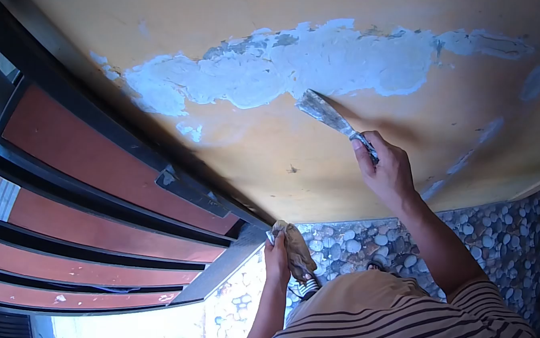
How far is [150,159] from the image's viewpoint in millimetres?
454

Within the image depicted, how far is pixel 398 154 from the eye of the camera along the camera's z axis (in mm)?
345

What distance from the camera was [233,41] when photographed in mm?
270

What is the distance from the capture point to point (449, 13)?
0.188 meters

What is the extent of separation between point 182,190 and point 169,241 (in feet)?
0.973

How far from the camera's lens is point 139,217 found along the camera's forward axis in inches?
21.34

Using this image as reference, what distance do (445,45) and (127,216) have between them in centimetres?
69.5

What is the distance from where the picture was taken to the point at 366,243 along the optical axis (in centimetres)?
134.3

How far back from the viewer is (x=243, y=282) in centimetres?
152.8

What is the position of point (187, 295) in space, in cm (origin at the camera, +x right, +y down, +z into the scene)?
(-46.1, 69.4, 117.6)

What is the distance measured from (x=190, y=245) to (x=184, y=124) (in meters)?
0.537

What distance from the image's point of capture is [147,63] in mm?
297

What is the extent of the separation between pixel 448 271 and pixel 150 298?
43.03 inches

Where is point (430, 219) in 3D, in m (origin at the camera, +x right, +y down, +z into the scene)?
(0.264, 0.083, 0.339)

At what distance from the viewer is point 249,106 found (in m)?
0.401

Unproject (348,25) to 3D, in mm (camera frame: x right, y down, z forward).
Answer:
(87, -164, 237)

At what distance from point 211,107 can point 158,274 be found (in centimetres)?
72.4

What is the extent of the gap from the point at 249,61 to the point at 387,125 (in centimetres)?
28.5
